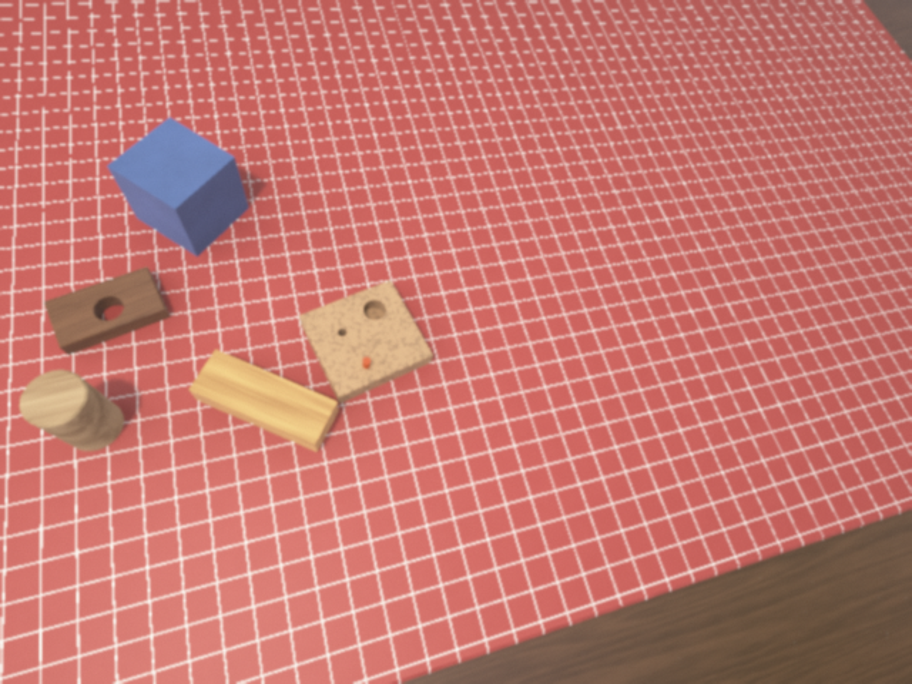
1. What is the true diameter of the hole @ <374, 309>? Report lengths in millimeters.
15 millimeters.
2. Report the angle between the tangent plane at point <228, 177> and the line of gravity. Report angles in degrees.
0°.
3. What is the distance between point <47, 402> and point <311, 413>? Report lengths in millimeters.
129 millimeters.
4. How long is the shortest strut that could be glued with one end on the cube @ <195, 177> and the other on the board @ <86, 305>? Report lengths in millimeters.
27 millimeters.
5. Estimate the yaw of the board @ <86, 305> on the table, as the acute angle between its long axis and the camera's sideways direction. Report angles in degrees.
30°.
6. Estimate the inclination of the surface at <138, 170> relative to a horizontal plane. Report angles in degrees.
0°.
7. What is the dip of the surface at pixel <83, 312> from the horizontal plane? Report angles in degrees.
0°.
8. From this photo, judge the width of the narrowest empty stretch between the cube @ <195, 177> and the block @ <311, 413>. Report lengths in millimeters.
80 millimeters.
